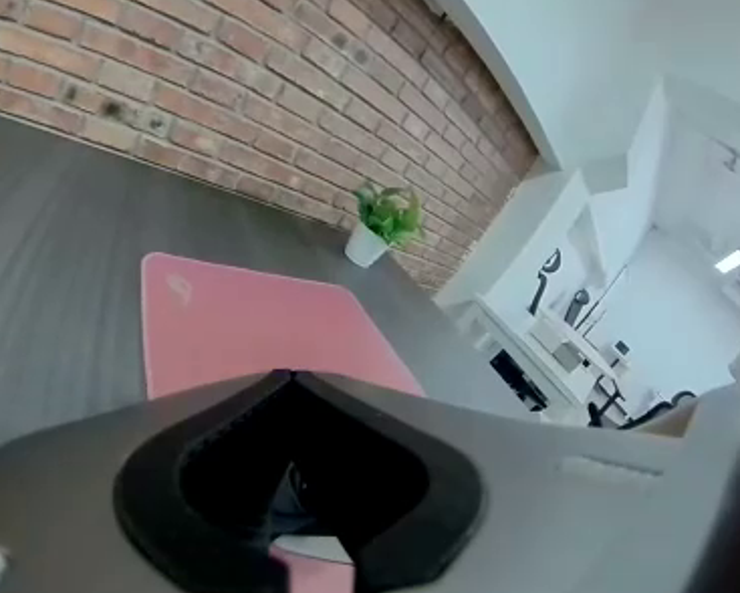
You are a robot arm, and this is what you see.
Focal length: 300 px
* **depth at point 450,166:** 104.2 centimetres
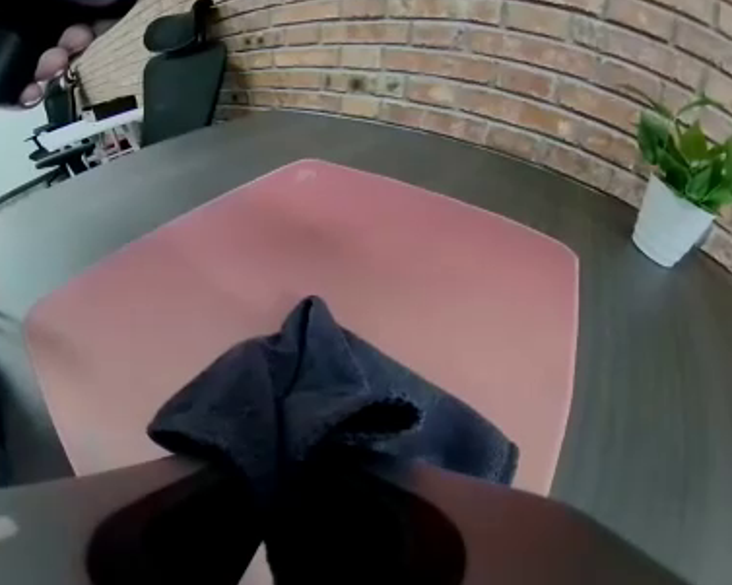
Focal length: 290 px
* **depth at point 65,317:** 16.7 centimetres
